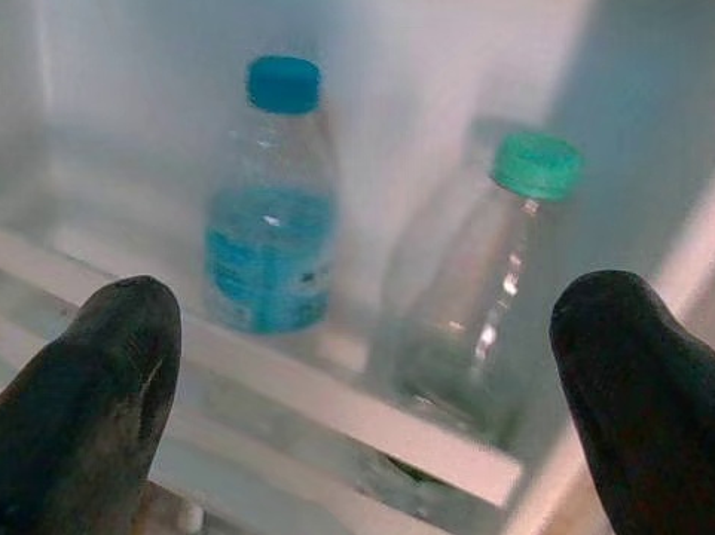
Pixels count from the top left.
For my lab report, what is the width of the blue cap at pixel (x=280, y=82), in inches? ~1.1 in
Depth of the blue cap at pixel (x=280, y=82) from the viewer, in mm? ~233 mm
